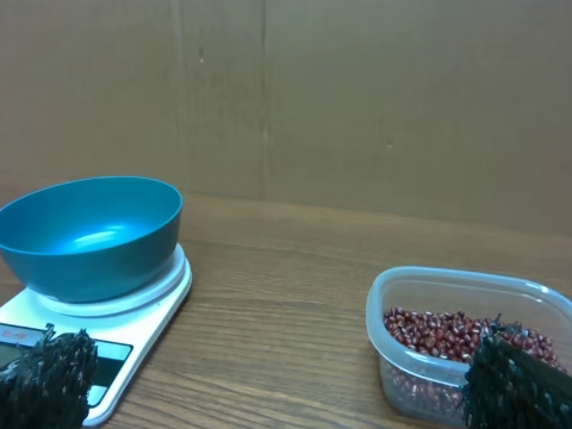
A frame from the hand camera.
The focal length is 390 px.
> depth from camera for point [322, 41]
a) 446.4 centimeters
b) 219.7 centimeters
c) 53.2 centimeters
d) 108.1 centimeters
c)
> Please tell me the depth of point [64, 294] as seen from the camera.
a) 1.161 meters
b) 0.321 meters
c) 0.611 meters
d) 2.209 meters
b)
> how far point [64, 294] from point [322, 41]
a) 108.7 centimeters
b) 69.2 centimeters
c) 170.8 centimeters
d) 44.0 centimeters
d)
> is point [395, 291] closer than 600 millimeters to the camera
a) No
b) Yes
b)
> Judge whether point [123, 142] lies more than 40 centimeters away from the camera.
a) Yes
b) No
a)
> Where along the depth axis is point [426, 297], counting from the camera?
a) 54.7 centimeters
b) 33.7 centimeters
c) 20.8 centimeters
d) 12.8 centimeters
b)
